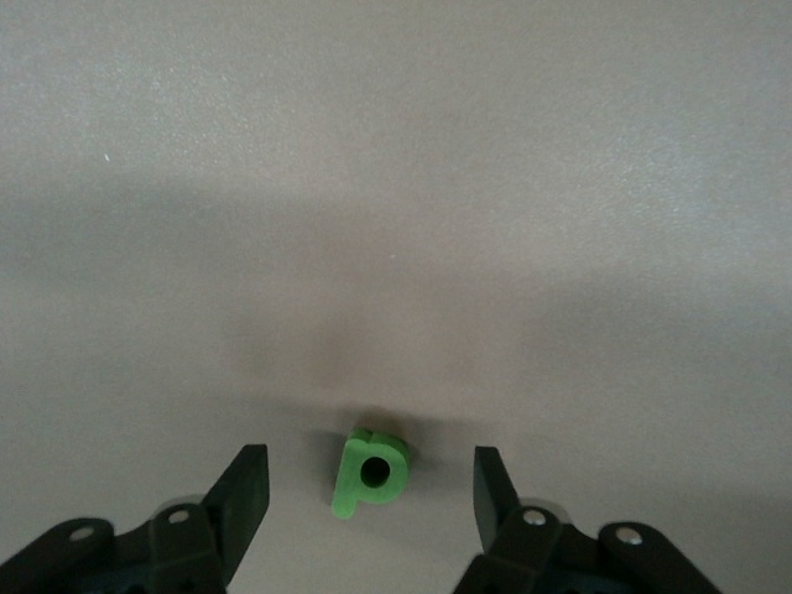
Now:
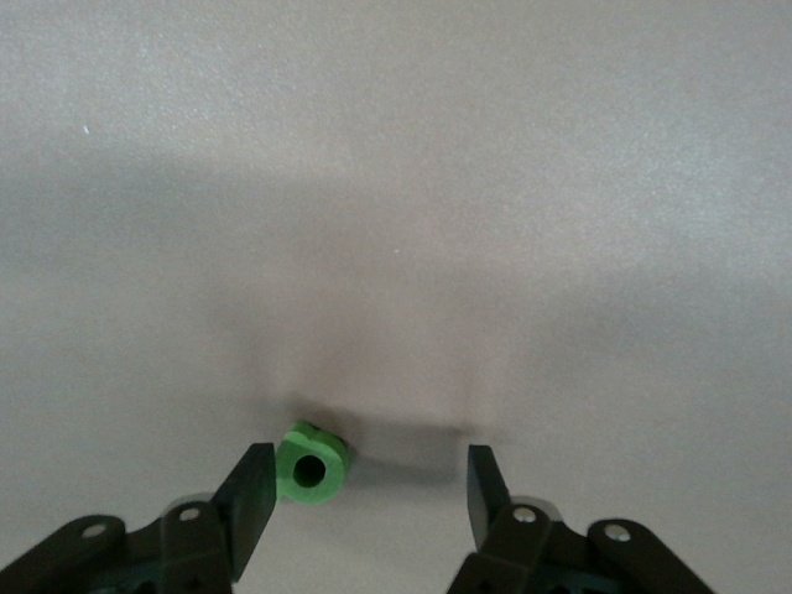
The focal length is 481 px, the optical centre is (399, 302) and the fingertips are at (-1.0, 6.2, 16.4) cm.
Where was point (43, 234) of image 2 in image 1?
[71, 253]
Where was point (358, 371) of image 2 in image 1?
[361, 370]
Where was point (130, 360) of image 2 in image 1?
[152, 367]
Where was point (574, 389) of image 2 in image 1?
[565, 378]
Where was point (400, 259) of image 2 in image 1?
[396, 263]
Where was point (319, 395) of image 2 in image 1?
[327, 393]
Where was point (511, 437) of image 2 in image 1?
[506, 426]
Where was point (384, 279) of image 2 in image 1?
[382, 282]
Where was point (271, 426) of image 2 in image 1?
[281, 424]
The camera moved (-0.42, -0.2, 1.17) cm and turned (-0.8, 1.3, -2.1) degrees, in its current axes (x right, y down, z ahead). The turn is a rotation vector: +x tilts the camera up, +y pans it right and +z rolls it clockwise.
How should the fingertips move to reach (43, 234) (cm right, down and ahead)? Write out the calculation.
Same point in image 1: (71, 253)
Lens distortion: small
Corrected for the turn = (71, 253) rotated by (0.8, -1.3, 2.1) degrees = (56, 233)
Shift in x = 56 − 43 = 13 px
Pixels from centre = 56 − 399 = -343 px
Depth = (focal length × move right − pixels from centre × move ahead) ÷ shift = (481 × (-0.42) − (-343) × 1.17) ÷ 13 = (-202.02 − (-401.31)) ÷ 13 = 199.29 ÷ 13 = 15.3 cm
Right of the camera ≈ -11.5 cm
Down from the camera ≈ -2.2 cm
Offset = (right, down, depth) − fingertips = (-11.5, -2.2, 15.3) − (-1.0, 6.2, 16.4) = (-10.5, -8.4, -1.1) cm
Would the fingertips close on that exact spot? no
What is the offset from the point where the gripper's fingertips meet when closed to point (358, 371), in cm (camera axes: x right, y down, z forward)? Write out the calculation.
Same point in image 1: (361, 370)
Lens distortion: small, but the parallax is too slight for a reliable depth
Depth by eye ≈ 15.7 cm
Right of the camera = (x − centre x) × depth ÷ focal length = (358 − 399) × 15.7 ÷ 481 = -1.3 cm
Down from the camera = (y − centre y) × depth ÷ focal length = (371 − 302) × 15.7 ÷ 481 = 2.3 cm
Offset = (right, down, depth) − fingertips = (-1.3, 2.3, 15.7) − (-1.0, 6.2, 16.4) = (-0.3, -3.9, -0.7) cm
Would the fingertips close on that exact spot? no
